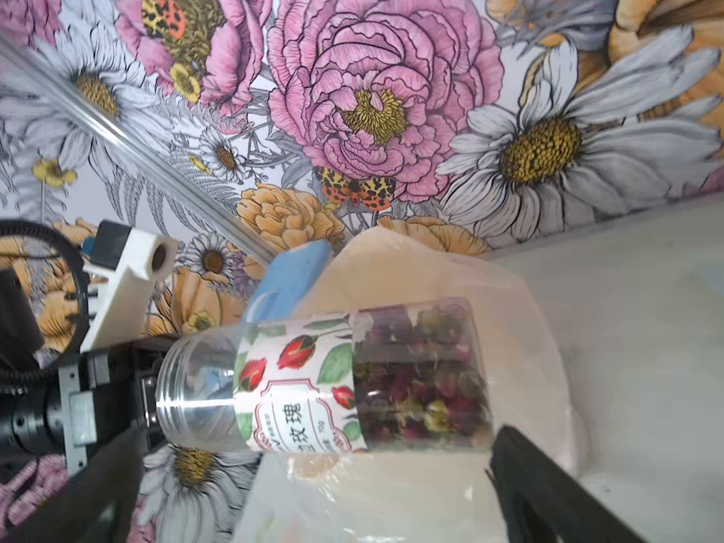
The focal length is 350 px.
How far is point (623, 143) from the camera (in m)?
0.43
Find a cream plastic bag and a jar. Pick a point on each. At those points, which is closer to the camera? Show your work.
Cream plastic bag: pixel (318, 483), depth ≈ 24.6 cm
Jar: pixel (370, 379), depth ≈ 14.7 cm
Depths: 14.7 < 24.6
Closer to the camera: jar
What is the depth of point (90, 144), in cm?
74.4
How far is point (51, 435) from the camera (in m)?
0.22
